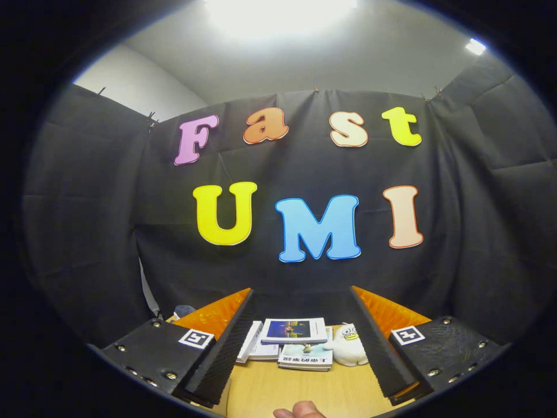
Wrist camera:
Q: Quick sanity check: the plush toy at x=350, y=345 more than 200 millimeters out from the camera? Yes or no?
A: yes
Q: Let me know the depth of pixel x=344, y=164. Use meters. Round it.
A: 0.75
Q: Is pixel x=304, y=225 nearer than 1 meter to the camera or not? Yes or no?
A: yes
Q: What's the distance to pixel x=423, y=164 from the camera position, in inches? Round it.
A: 26
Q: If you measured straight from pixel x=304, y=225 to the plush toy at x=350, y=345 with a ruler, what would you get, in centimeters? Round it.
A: 53
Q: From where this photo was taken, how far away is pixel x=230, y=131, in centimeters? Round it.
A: 88
